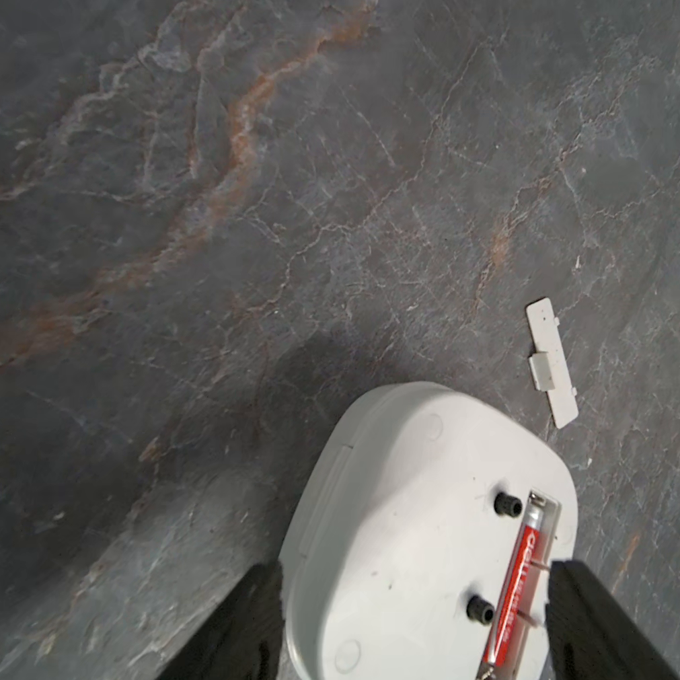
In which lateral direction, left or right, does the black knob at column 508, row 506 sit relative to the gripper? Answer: right
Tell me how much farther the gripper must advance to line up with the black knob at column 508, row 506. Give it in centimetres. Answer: approximately 3.9 cm
